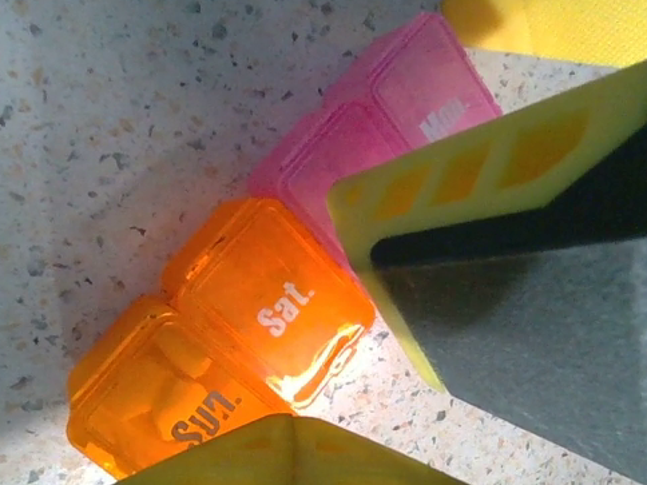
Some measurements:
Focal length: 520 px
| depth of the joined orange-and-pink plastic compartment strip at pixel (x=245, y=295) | 10 cm |
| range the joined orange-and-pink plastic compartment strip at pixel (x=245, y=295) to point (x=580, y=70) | 14 cm |
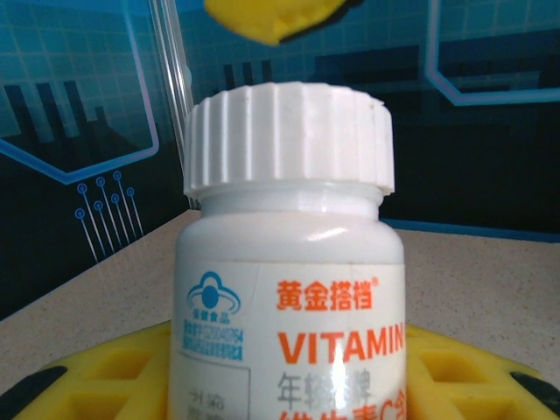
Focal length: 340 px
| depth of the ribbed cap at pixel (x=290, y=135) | 5 cm |
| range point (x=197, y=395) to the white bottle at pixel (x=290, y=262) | 2 cm |
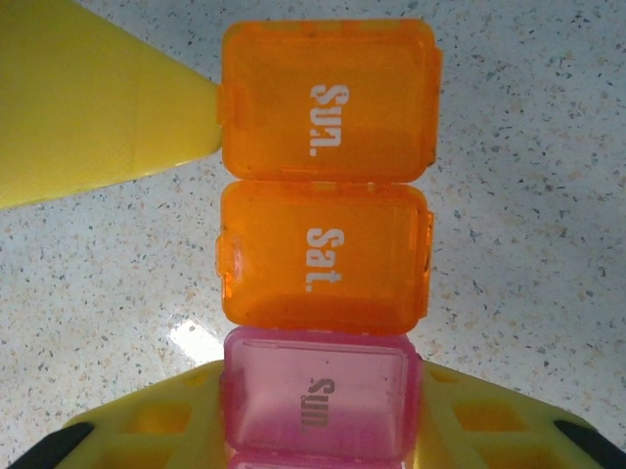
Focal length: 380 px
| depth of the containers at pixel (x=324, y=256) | 7 cm |
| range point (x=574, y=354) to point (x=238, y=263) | 16 cm |
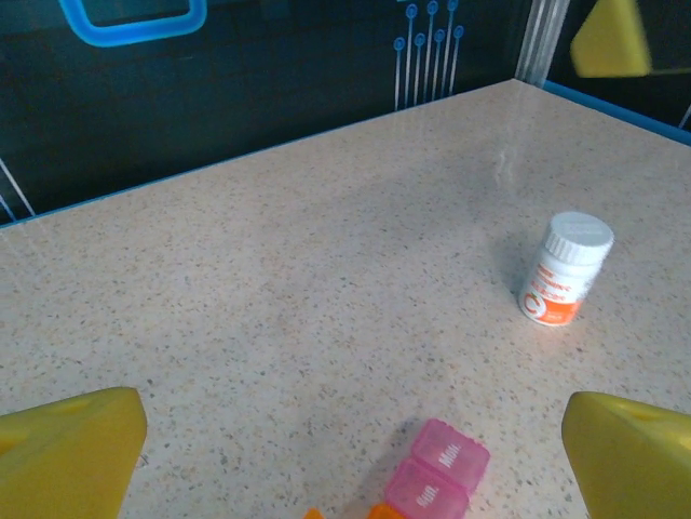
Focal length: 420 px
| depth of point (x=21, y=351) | 32 cm |
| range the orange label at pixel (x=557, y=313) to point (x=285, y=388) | 21 cm |
